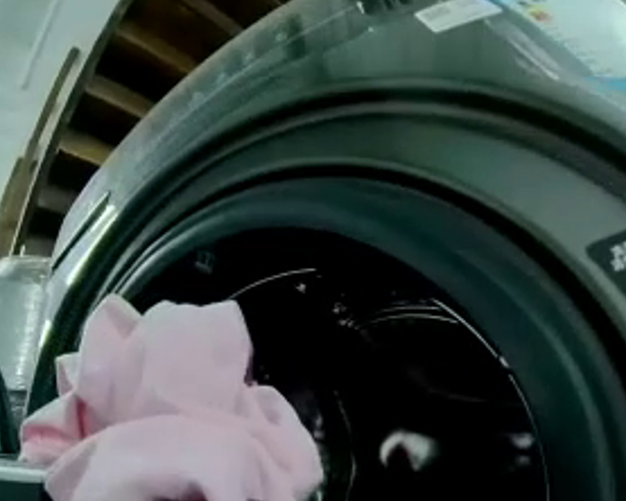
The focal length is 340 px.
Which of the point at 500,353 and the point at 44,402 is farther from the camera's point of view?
the point at 44,402

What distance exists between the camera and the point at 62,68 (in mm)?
1436

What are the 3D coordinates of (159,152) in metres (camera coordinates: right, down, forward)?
(-0.122, -0.085, 0.264)

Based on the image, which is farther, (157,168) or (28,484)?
(157,168)

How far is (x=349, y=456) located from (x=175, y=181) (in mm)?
478

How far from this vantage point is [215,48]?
1.560m

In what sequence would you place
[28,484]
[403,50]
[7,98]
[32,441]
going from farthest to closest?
[7,98]
[403,50]
[32,441]
[28,484]

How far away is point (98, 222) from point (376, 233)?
268mm

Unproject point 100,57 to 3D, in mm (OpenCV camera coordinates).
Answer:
(-849, -881, 1248)

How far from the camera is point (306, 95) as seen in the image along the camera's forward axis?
196 millimetres

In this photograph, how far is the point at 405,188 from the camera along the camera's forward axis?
0.155 meters

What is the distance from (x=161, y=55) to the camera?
1.391 metres

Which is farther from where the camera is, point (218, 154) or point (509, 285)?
point (218, 154)

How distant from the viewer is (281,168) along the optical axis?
0.198 meters

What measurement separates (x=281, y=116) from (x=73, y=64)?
1.943 meters

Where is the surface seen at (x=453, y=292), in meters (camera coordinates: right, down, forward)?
(0.054, 0.014, 0.129)

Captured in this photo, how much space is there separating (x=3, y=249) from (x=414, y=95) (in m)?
2.093

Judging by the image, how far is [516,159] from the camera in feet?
0.436

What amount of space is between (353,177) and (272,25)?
7.46 inches

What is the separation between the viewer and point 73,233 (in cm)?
34.8

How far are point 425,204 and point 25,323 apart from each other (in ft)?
3.054

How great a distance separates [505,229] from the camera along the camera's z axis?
12.6 centimetres

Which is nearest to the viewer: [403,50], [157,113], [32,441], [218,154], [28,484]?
[28,484]
